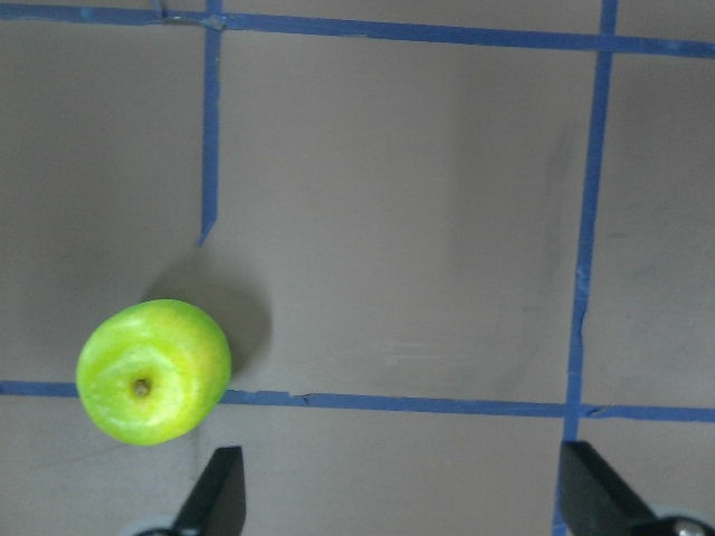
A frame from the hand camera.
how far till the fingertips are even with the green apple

That'd be 4.2 inches.

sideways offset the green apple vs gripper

Just about 4.6 inches to the left.

